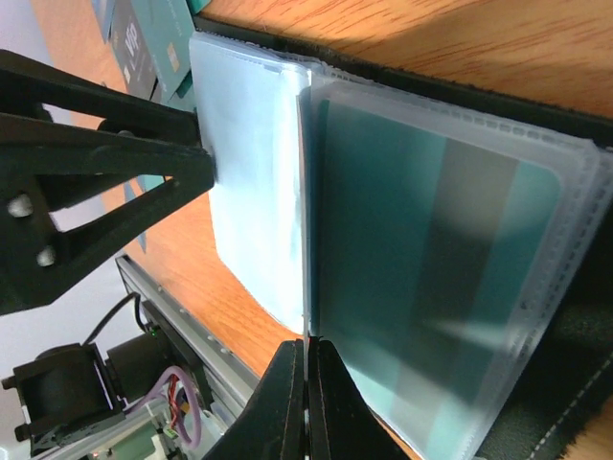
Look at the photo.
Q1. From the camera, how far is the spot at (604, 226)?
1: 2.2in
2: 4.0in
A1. 1

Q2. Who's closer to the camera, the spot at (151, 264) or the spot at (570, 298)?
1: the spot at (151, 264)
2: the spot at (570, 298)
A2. 2

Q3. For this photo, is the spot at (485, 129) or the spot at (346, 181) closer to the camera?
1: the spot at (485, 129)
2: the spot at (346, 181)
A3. 1

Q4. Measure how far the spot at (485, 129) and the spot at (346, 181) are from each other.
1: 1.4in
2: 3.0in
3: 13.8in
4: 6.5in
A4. 1

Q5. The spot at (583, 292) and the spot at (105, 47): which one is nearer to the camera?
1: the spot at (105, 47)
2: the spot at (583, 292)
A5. 2

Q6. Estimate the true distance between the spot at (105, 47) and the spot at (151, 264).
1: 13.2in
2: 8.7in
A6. 2

